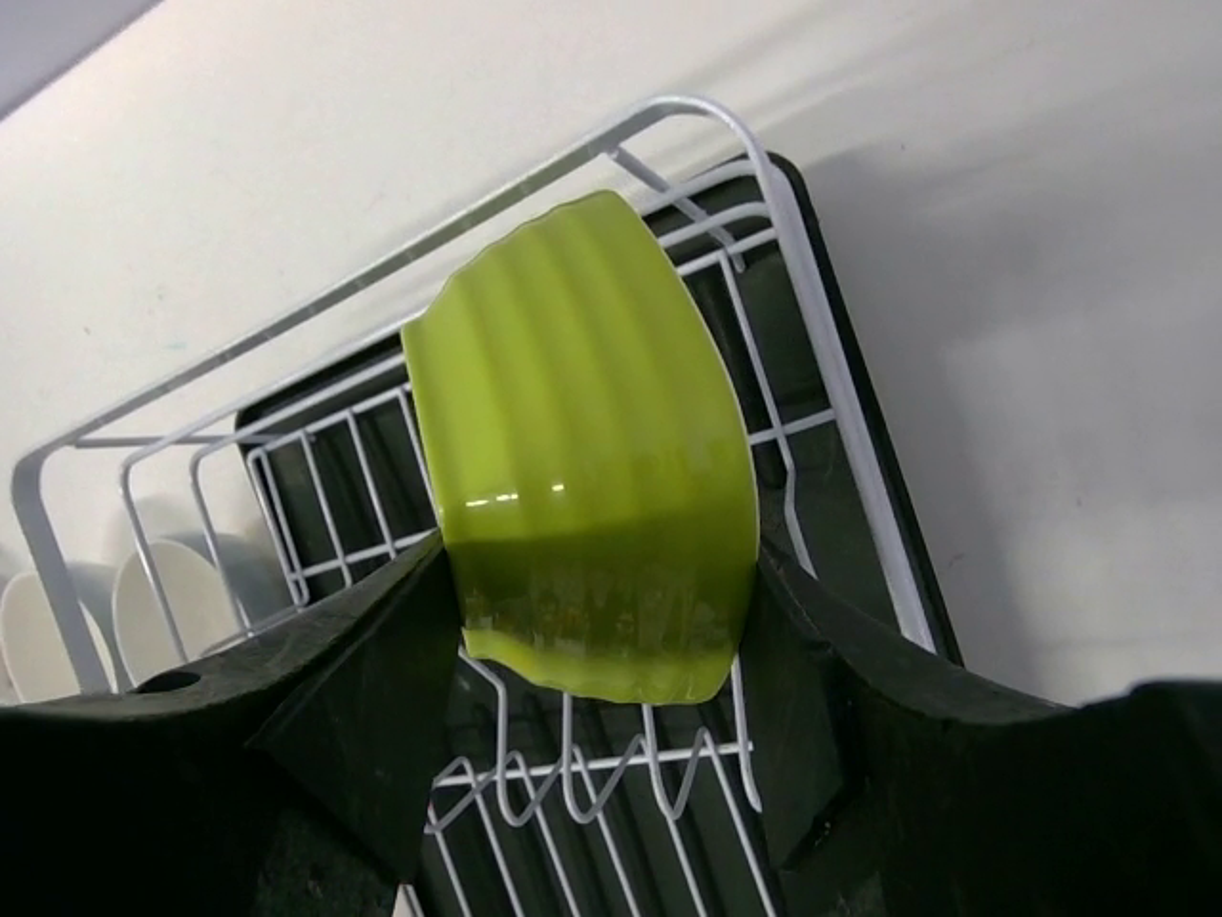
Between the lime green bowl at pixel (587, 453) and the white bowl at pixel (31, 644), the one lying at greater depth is the white bowl.
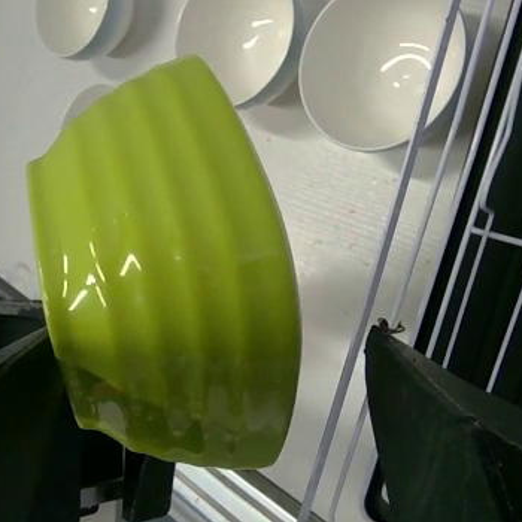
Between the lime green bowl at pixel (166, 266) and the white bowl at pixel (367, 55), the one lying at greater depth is the white bowl.
